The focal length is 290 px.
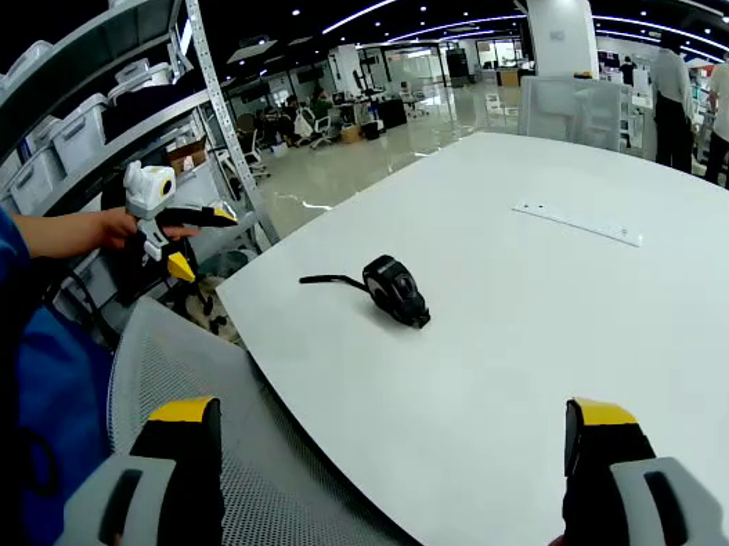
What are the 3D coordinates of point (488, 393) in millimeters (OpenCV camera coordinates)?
(141, 140, 296)

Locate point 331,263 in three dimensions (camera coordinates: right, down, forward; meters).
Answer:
(-0.068, -0.020, 0.596)

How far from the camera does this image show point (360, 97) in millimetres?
4804

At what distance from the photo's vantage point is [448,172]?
2.661 ft

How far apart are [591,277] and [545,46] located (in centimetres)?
625.3

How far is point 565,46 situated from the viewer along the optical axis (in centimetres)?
328.4

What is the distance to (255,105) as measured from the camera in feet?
18.039

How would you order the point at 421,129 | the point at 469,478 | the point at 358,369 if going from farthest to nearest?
1. the point at 421,129
2. the point at 358,369
3. the point at 469,478

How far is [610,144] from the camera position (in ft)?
2.420

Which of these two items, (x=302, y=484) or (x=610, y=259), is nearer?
(x=302, y=484)

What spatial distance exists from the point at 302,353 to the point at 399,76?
21.965ft

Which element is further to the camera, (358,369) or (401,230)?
(401,230)

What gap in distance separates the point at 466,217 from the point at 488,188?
0.516 feet

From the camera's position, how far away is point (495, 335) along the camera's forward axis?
35.4 centimetres

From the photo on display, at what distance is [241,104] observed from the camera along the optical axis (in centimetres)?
539.5

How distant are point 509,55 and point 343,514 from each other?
7520 millimetres

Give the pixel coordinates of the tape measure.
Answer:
(397, 289)

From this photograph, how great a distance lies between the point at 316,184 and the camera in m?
3.575
